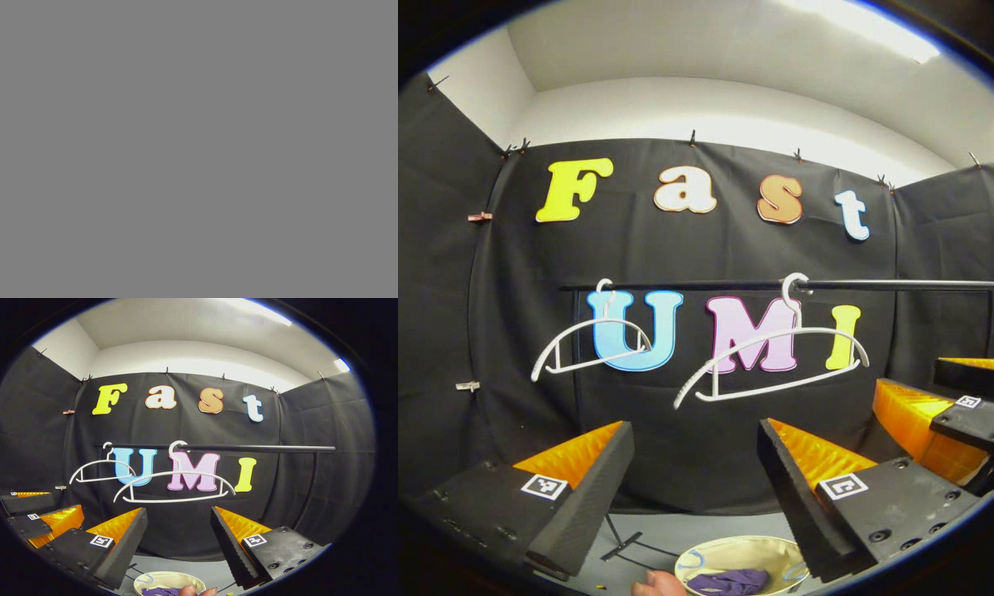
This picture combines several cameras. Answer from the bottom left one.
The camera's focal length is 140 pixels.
Question: What is the Euclidean distance between the surface at (211, 447) and the surface at (210, 440)? Round it.
Answer: 60 cm

Question: Which is farther out, the surface at (105, 363) or the surface at (79, 398)?
Answer: The surface at (105, 363)

Question: Compared with the surface at (211, 447), is the surface at (210, 440) farther from the camera?
Answer: Yes

Question: distance camera the surface at (226, 430)
Round it.
Answer: 96 cm

Question: Need depth of the surface at (201, 418) from the camera. Round it.
Answer: 93 cm

Question: how far away is the surface at (175, 385) from the camera in this shot
Round it.
Answer: 92 cm

